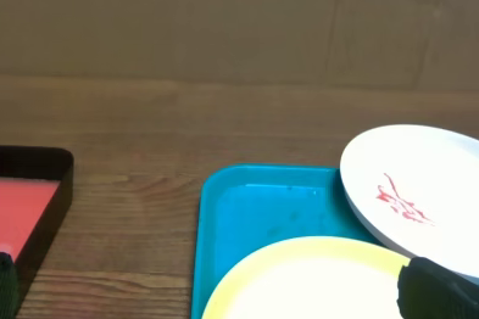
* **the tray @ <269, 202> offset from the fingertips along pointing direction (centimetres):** 23.2
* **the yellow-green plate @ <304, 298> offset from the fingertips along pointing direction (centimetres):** 12.9
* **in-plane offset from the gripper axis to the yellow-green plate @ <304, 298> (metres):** 0.067 to the right, 0.154 down
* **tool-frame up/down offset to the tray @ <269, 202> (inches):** 5.7 down
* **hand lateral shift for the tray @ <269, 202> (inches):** 2.2 to the right
